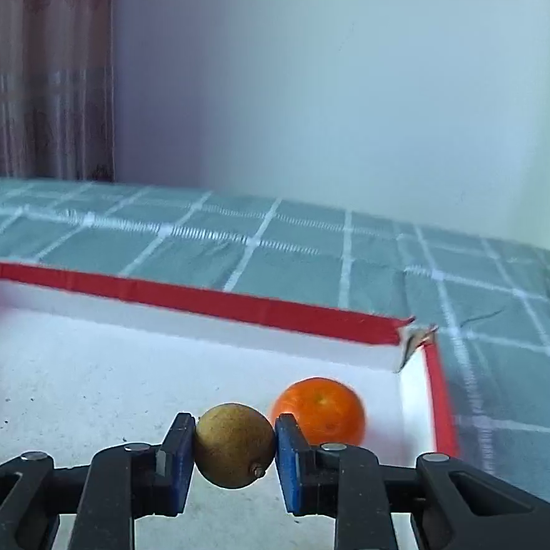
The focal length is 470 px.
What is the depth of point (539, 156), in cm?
81.1
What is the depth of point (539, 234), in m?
0.875
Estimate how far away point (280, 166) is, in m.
1.125
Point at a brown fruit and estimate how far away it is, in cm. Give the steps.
Location: (234, 453)
Endpoints: (234, 402), (234, 488)
Size in pixels = 488 - 402 = 86 px
Physical size ≈ 2.4 cm
Distance from the camera = focal length · physical size / size in pixels = 470 · 2.4 / 86 = 13.1 cm
